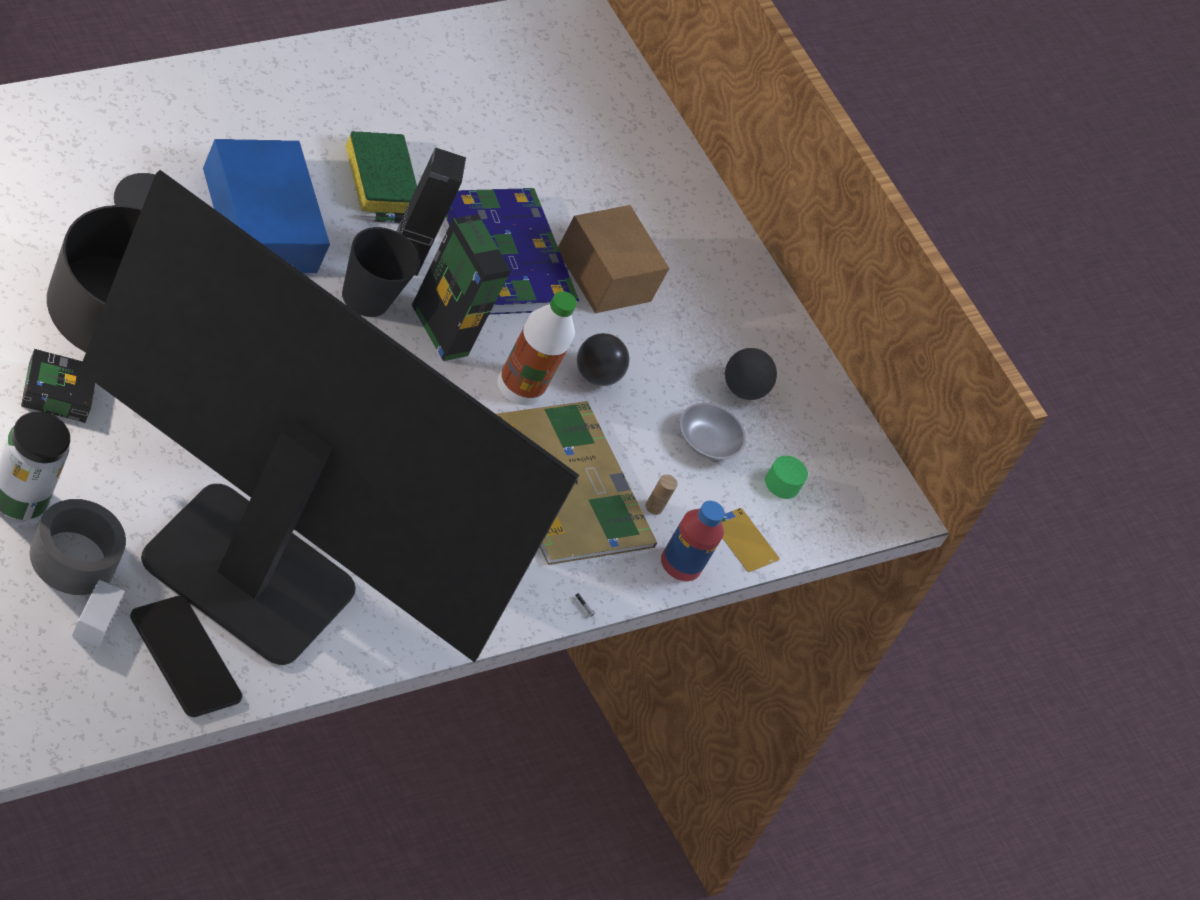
I'm trying to figure out if the jar located at (32, 464) or point (929, 813) is closer to the camera. Which?
A. point (929, 813)
B. the jar located at (32, 464)
B
I want to know how far the phone located at (186, 656) is from the camera.
A. 4.61 m
B. 2.80 m
C. 7.58 m
A
How far is the jar located at (32, 464) to the phone located at (186, 656)?
A. 0.28 m
B. 0.60 m
C. 0.13 m
A
Is it point (1178, 326) or the box located at (269, 197) that's closer to the camera?
A. the box located at (269, 197)
B. point (1178, 326)
A
